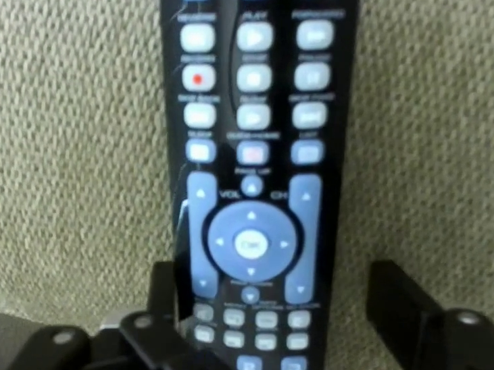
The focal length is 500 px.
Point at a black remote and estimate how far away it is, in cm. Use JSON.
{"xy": [259, 30], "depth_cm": 11.4}
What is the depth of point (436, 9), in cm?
14.6
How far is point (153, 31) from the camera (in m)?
0.15
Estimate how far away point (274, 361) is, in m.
0.15
